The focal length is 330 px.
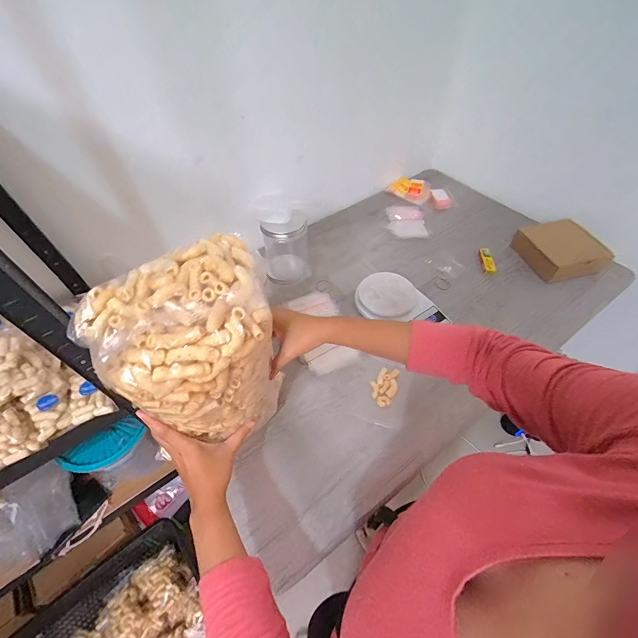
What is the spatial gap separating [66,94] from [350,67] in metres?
0.65

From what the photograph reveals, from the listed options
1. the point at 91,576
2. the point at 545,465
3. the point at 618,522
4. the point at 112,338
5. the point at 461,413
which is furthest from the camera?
the point at 91,576

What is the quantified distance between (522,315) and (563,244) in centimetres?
27.2

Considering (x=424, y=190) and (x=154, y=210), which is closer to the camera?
(x=154, y=210)

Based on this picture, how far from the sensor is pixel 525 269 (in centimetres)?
95.2

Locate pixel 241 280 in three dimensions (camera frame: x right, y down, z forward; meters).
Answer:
(-0.079, -0.039, 0.331)

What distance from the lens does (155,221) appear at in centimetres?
74.0

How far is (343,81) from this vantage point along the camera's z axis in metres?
0.92

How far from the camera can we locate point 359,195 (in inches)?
52.45

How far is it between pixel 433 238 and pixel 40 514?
1.19 m

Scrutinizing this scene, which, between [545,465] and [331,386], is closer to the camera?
[545,465]

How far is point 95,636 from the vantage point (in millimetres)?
984

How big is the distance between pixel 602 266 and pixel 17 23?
130.5cm

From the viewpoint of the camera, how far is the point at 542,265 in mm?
922

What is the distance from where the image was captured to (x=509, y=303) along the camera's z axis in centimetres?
106.6

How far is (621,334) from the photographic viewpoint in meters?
1.00

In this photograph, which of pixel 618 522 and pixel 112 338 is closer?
pixel 618 522

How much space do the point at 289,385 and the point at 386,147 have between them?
0.82 m

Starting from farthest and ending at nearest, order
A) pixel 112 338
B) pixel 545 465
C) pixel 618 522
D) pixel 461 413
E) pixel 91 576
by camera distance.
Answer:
1. pixel 91 576
2. pixel 461 413
3. pixel 112 338
4. pixel 545 465
5. pixel 618 522

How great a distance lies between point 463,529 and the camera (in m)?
0.25

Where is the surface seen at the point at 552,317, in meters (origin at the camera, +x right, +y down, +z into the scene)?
(0.756, -0.006, 1.054)

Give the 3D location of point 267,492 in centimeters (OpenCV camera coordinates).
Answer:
(-9.1, 30.3, 57.2)

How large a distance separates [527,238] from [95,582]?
64.01 inches
